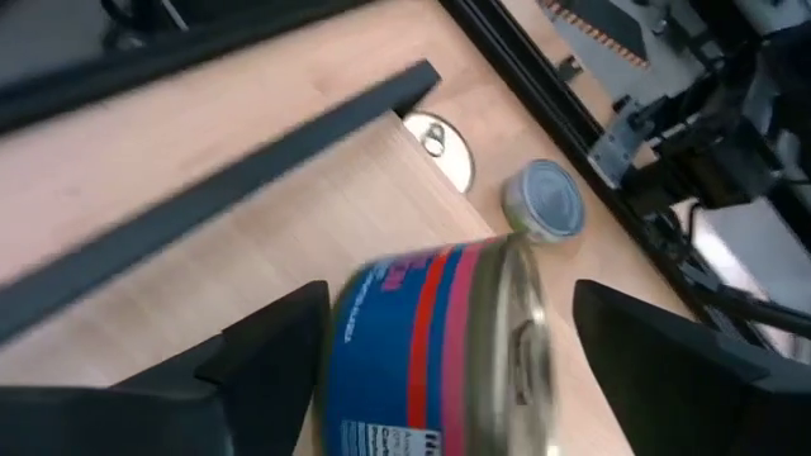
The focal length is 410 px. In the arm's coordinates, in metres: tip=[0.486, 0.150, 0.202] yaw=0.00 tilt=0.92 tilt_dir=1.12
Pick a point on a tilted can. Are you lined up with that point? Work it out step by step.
Tilted can: at (436, 348)
Going straight down, the gripper lands at: (446, 303)
Offset right in the picture ~ -0.014 m
Offset up in the picture ~ -0.016 m
Picture right, in the arm's axes = (cos(yaw), sin(yaw)) = (cos(0.00), sin(0.00)) = (1.000, 0.000)
Picture up, in the arm's axes = (-sin(yaw), cos(yaw)) = (0.000, 1.000)
Move = offset right * picture right + offset up * picture up = -0.014 * (1.000, 0.000) + (-0.016) * (0.000, 1.000) = (-0.014, -0.016) m
Goal = tip + move = (0.486, 0.150) + (-0.014, -0.016) = (0.472, 0.134) m
Length of the move = sqrt((-0.014)**2 + (-0.016)**2) = 0.021 m
Lined up (within 0.02 m)? 0.021 >= 0.02, so no
